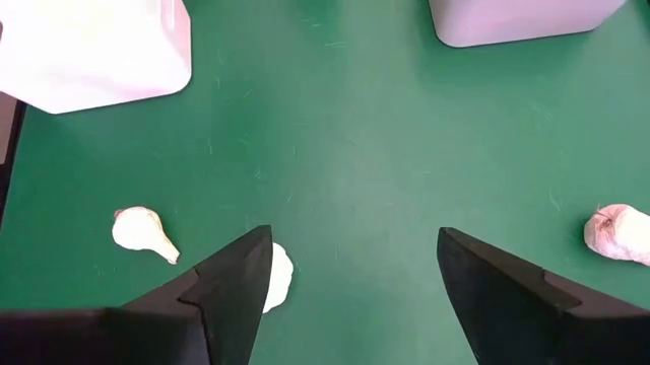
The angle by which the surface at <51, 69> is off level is 90°.
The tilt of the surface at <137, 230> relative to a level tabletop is 26°.
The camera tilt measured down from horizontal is 72°.
